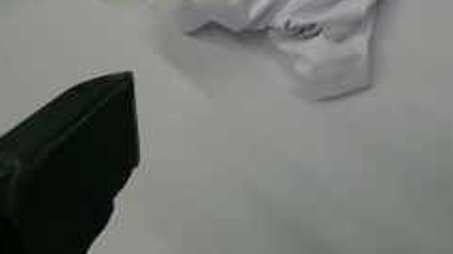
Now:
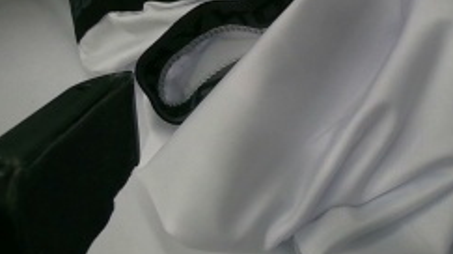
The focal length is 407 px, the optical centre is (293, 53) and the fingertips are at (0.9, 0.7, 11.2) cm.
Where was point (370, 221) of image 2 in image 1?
out of view
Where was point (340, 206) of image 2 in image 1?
out of view
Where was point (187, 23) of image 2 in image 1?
out of view
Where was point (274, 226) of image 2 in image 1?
[255, 5]
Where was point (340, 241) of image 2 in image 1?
[299, 9]
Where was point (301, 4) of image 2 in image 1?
out of view
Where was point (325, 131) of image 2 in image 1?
out of view
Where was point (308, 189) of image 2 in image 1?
out of view
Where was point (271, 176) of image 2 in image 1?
out of view
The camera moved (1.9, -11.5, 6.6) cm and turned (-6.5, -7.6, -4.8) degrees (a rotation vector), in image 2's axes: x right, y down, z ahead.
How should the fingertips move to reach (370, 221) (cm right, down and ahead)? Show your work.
Same point in image 1: out of view, so can't triangulate
Depth: about 14.9 cm
Right of the camera = (x - centre x) * depth / focal length = (370 - 293) * 14.9 / 407 = 2.8 cm
Down from the camera = (y - centre y) * depth / focal length = (221 - 53) * 14.9 / 407 = 6.2 cm
From the fingertips = (right, down, depth) - fingertips = (2.8, 6.2, 14.9) - (0.9, 0.7, 11.2) = (1.9, 5.5, 3.7) cm
Between the fingers? no
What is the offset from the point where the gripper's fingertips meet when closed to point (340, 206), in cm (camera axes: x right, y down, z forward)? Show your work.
Same point in image 1: out of view, so can't triangulate
Depth: about 15.5 cm
Right of the camera = (x - centre x) * depth / focal length = (340 - 293) * 15.5 / 407 = 1.8 cm
Down from the camera = (y - centre y) * depth / focal length = (206 - 53) * 15.5 / 407 = 5.8 cm
From the fingertips = (right, down, depth) - fingertips = (1.8, 5.8, 15.5) - (0.9, 0.7, 11.2) = (0.9, 5.1, 4.3) cm
Between the fingers? no
